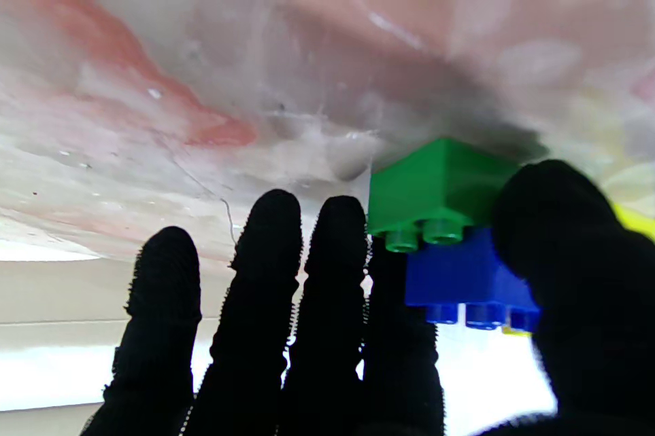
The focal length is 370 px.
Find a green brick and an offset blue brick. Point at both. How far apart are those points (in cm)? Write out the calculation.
Green brick: at (433, 192), depth: about 8.8 cm
Offset blue brick: at (458, 272), depth: about 9.6 cm
Difference in the image plane: about 2.2 cm
Depth difference = 9.6 - 8.8 = 0.8 cm
Distance = sqrt(difference in the image plane^2 + depth difference^2) = sqrt(2.2^2 + 0.8^2) = 2.3 cm
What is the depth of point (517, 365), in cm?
63.4
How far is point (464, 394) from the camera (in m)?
0.576
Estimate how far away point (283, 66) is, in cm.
7.5
